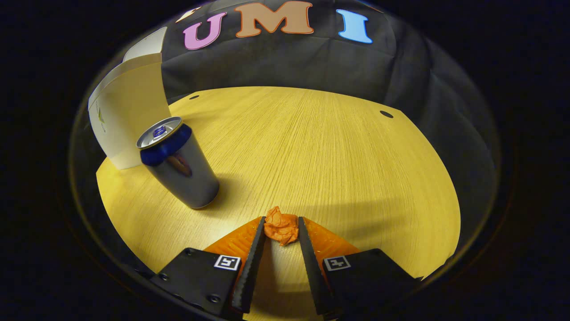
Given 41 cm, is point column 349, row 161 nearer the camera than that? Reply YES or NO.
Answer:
YES
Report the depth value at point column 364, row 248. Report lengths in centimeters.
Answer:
12.4 cm
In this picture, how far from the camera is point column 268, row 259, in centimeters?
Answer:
12.1 cm
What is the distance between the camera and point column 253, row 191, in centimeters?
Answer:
17.9 cm
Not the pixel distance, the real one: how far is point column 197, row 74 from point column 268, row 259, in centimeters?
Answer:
93.3 cm
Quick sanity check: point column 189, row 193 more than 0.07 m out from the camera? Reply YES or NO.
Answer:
YES
